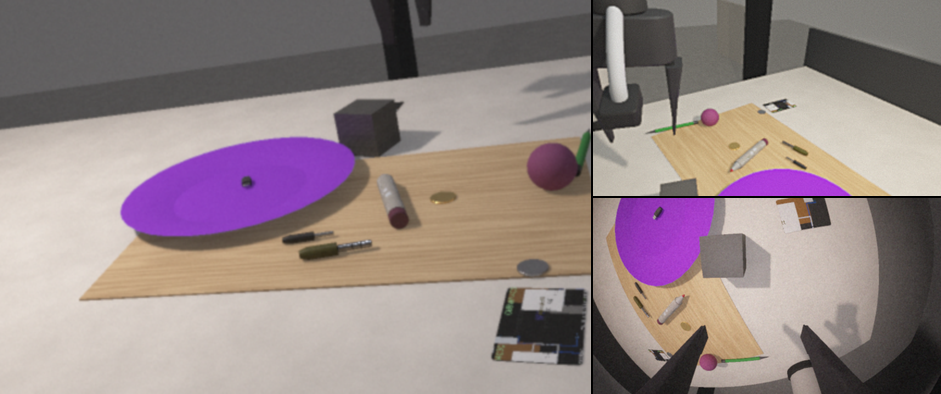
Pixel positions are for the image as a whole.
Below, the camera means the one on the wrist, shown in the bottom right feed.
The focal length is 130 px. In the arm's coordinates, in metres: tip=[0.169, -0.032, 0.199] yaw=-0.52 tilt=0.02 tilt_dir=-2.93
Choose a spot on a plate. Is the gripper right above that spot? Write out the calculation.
Plate: pixel (676, 223)
Spot straight below the gripper: (755, 281)
Gap right in the picture: about -0.128 m
Gap up in the picture: about 0.102 m
Picture right, in the arm's axes = (cos(yaw), sin(yaw)) = (cos(-0.52), sin(-0.52)) = (0.868, -0.497)
Picture up, in the arm's axes = (-sin(yaw), cos(yaw)) = (0.497, 0.868)
Move = gap right * picture right + gap up * picture up = -0.128 * (0.868, -0.497) + 0.102 * (0.497, 0.868) = (-0.060, 0.152) m
New position = tip + move = (0.169, -0.032) + (-0.060, 0.152) = (0.109, 0.120) m
Length of the move = sqrt((-0.060)^2 + 0.152^2) = 0.163 m
Lined up (within 0.02 m)? 0.163 >= 0.02, so no
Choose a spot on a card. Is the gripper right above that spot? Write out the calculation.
Card: pixel (803, 213)
Spot straight below the gripper: (755, 281)
Gap right in the picture: about 0.077 m
Gap up in the picture: about 0.112 m
Picture right, in the arm's axes = (cos(yaw), sin(yaw)) = (cos(-0.52), sin(-0.52)) = (0.868, -0.497)
Picture up, in the arm's axes = (-sin(yaw), cos(yaw)) = (0.497, 0.868)
Move = gap right * picture right + gap up * picture up = 0.077 * (0.868, -0.497) + 0.112 * (0.497, 0.868) = (0.122, 0.059) m
New position = tip + move = (0.169, -0.032) + (0.122, 0.059) = (0.291, 0.027) m
Length of the move = sqrt(0.122^2 + 0.059^2) = 0.136 m
Lined up (within 0.02 m)? 0.136 >= 0.02, so no
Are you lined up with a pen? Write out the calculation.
Pen: pixel (743, 360)
Spot straight below the gripper: (755, 281)
Gap right in the picture: about -0.027 m
Gap up in the picture: about -0.187 m
Picture right, in the arm's axes = (cos(yaw), sin(yaw)) = (cos(-0.52), sin(-0.52)) = (0.868, -0.497)
Picture up, in the arm's axes = (-sin(yaw), cos(yaw)) = (0.497, 0.868)
Move = gap right * picture right + gap up * picture up = -0.027 * (0.868, -0.497) + (-0.187) * (0.497, 0.868) = (-0.116, -0.149) m
New position = tip + move = (0.169, -0.032) + (-0.116, -0.149) = (0.053, -0.181) m
Length of the move = sqrt((-0.116)^2 + (-0.149)^2) = 0.189 m
Lined up (within 0.02 m)? 0.189 >= 0.02, so no
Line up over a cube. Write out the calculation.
Cube: pixel (723, 255)
Spot straight below the gripper: (755, 281)
Gap right in the picture: about -0.035 m
Gap up in the picture: about 0.049 m
Picture right, in the arm's axes = (cos(yaw), sin(yaw)) = (cos(-0.52), sin(-0.52)) = (0.868, -0.497)
Picture up, in the arm's axes = (-sin(yaw), cos(yaw)) = (0.497, 0.868)
Move = gap right * picture right + gap up * picture up = -0.035 * (0.868, -0.497) + 0.049 * (0.497, 0.868) = (-0.006, 0.060) m
New position = tip + move = (0.169, -0.032) + (-0.006, 0.060) = (0.163, 0.028) m
Length of the move = sqrt((-0.006)^2 + 0.060^2) = 0.060 m
Already lined up (within 0.02 m)? 0.060 >= 0.02, so no
